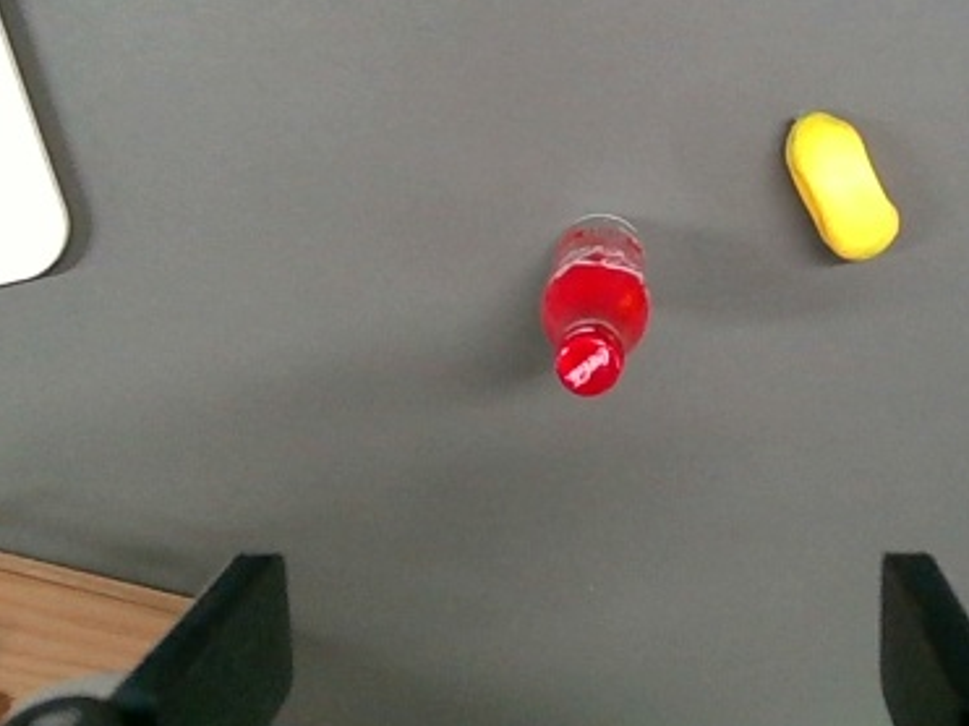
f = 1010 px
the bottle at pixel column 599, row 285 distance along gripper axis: 12.5 inches
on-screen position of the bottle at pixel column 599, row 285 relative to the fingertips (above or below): above
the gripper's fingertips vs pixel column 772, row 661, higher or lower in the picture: higher
